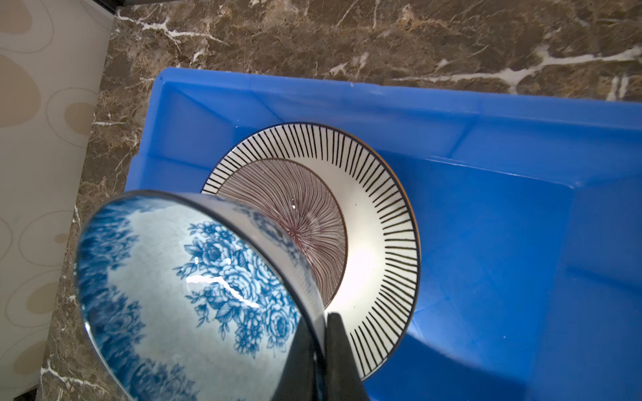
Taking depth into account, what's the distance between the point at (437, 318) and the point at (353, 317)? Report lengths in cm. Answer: 7.5
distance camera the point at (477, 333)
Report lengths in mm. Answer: 184
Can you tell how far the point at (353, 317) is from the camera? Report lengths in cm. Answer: 18.6
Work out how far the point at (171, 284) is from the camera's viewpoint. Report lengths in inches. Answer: 5.1
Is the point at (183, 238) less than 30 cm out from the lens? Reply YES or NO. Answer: YES
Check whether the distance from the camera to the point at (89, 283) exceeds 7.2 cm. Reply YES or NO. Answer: YES
